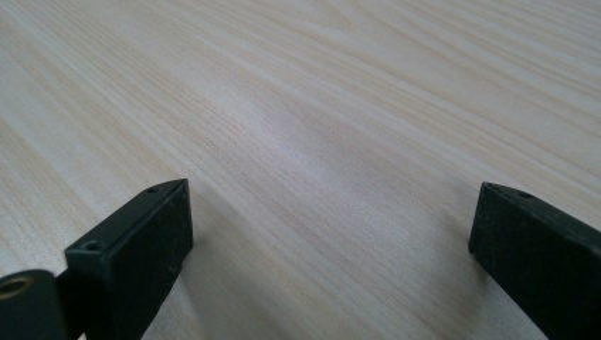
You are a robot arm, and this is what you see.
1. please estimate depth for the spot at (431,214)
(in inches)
4
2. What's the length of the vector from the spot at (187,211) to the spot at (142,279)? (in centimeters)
2
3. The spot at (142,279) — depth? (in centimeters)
6
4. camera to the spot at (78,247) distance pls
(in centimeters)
5
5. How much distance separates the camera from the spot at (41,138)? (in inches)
5
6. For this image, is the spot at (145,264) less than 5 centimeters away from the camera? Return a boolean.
false
